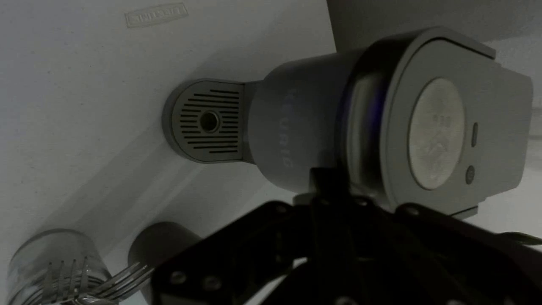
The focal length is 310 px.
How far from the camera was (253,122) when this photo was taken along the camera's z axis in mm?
250

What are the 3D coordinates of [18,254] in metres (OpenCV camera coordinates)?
(-0.242, 0.097, 0.298)

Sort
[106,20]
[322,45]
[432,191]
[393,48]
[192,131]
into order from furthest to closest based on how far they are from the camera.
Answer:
[322,45]
[192,131]
[106,20]
[432,191]
[393,48]

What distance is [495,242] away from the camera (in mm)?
103

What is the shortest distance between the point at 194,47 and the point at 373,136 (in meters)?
0.314

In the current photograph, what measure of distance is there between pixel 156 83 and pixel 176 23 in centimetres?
8.0

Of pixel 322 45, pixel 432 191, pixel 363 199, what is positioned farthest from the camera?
pixel 322 45

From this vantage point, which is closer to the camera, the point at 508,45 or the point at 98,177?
the point at 98,177

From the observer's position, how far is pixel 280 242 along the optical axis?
11.9cm

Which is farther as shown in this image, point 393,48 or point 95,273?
point 95,273

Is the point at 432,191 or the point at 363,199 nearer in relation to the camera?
the point at 363,199

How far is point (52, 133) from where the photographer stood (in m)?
0.322

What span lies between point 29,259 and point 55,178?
0.082 m

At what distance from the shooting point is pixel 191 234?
37.2 cm

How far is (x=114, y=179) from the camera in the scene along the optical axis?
363mm

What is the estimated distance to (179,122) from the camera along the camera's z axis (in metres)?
0.387

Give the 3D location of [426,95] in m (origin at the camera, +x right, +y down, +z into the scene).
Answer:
(0.090, -0.034, 0.182)

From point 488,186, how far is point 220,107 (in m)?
0.310

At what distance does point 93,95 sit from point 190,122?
0.109 meters

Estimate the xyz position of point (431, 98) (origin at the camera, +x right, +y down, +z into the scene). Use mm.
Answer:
(96, -33, 187)

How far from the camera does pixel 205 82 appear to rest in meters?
0.403

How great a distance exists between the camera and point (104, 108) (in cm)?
34.9

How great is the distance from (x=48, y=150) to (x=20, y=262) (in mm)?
109
